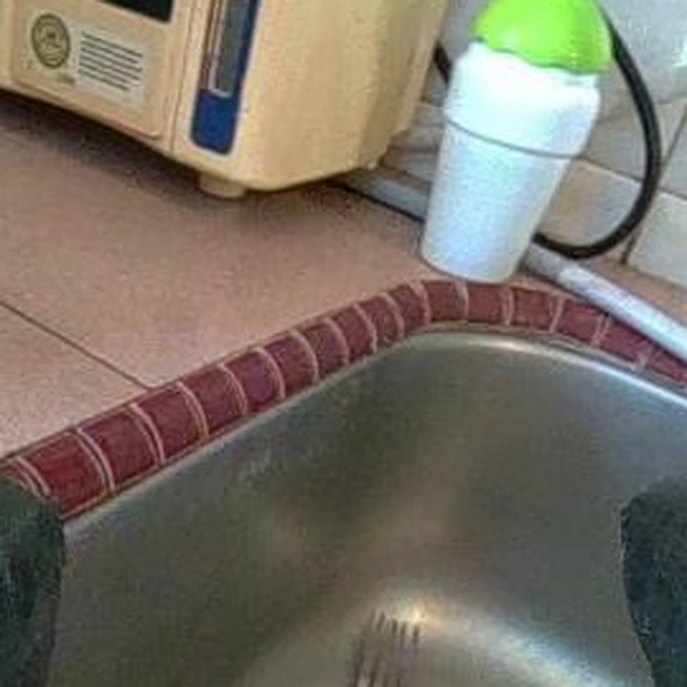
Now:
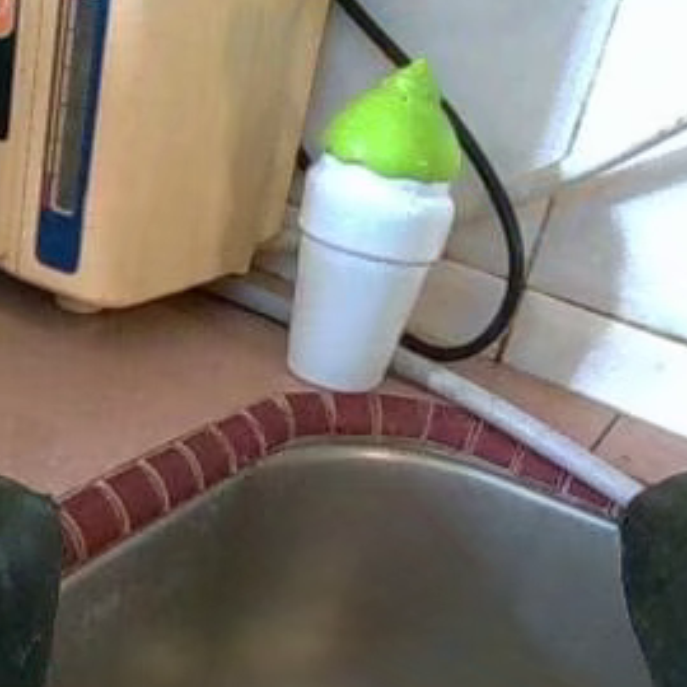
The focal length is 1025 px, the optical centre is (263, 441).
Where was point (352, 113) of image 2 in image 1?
[504, 3]
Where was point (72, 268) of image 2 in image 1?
[226, 149]
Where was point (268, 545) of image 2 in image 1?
[398, 425]
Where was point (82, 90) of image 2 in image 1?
out of view
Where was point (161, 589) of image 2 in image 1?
[303, 456]
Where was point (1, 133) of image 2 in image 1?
[163, 15]
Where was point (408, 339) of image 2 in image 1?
[539, 236]
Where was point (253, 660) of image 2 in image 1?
[376, 534]
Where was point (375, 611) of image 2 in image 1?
[494, 495]
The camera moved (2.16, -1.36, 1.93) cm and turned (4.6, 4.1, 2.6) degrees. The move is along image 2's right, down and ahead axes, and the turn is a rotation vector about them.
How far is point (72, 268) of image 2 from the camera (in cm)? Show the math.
Match in image 1: (226, 149)
Lens distortion: small
With the camera's turn undone = (226, 149) rotated by (-4.6, -4.1, -2.6) degrees = (142, 238)
Shift in x = 142 - 72 = 70 px
Pixels from centre = 142 - 263 = -121 px
Depth = (focal length * move right - pixels from centre * move ahead) / shift = (1025 * 2.16 - (-121) * 1.93) / 70 = (2214 - (-233.53)) / 70 = 2447.53 / 70 = 35.0 cm
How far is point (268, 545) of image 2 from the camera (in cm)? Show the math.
Match in image 1: (398, 425)
Lens distortion: small
With the camera's turn undone = (398, 425) rotated by (-4.6, -4.1, -2.6) degrees = (325, 503)
Shift in x = 325 - 268 = 57 px
Pixels from centre = 325 - 263 = 62 px
Depth = (focal length * move right - pixels from centre * move ahead) / shift = (1025 * 2.16 - 62 * 1.93) / 57 = (2214 - 119.66) / 57 = 2094.34 / 57 = 36.7 cm
